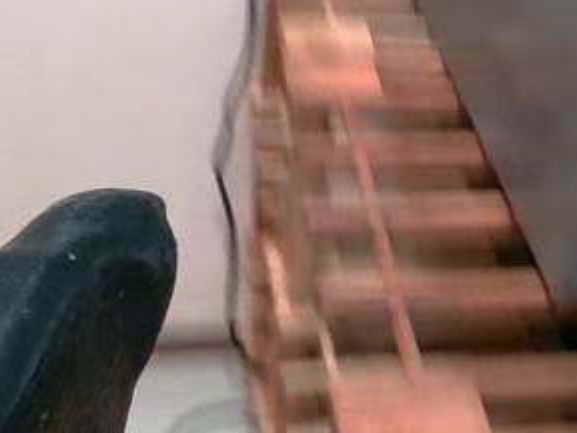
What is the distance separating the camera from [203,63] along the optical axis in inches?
29.39

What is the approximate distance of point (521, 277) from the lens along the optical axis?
0.343m

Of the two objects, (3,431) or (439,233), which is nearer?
(3,431)

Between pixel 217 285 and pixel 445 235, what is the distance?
23.64 inches

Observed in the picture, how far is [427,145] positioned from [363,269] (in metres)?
0.098

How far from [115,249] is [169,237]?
0.018 meters

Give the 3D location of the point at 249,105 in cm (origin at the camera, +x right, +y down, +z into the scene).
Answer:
(-3.7, -10.7, 77.7)

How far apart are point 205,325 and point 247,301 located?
63 mm

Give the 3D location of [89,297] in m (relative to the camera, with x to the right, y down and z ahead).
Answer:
(-0.018, 0.007, 0.077)

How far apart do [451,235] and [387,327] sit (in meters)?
0.064

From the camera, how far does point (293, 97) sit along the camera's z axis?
44.2 cm

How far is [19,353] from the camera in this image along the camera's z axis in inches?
2.62

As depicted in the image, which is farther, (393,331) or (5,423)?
(393,331)

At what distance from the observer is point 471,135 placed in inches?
16.46

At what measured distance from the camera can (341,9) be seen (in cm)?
51.6

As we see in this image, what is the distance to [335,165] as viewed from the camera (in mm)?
401

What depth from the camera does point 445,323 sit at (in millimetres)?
337

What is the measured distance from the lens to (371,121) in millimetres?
433

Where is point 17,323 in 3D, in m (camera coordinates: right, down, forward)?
(-0.022, 0.008, 0.068)

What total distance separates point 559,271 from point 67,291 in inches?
11.13

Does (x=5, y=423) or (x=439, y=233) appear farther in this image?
(x=439, y=233)
